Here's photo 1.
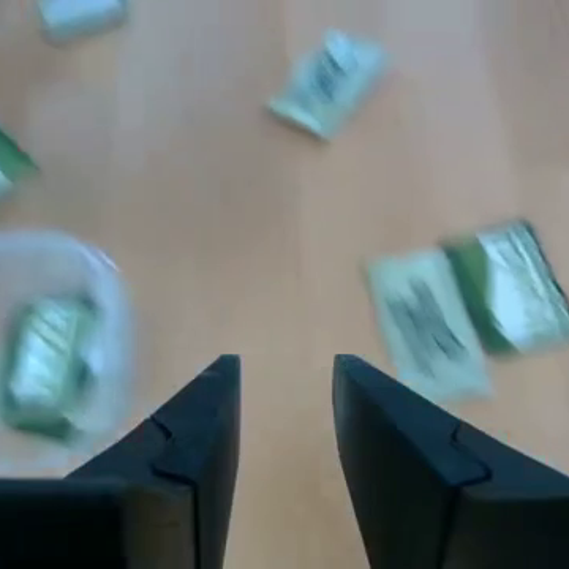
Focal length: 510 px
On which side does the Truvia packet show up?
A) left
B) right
B

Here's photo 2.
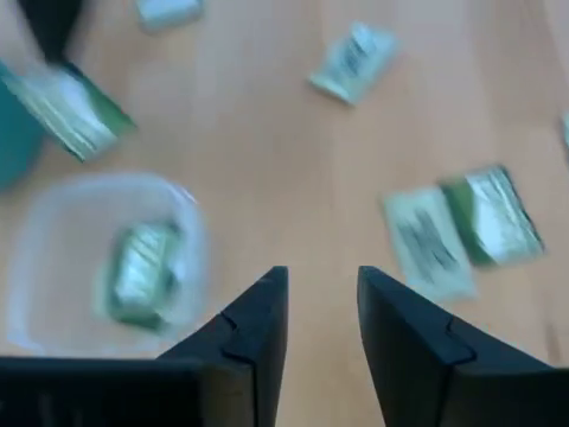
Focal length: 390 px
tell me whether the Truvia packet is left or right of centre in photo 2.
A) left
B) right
B

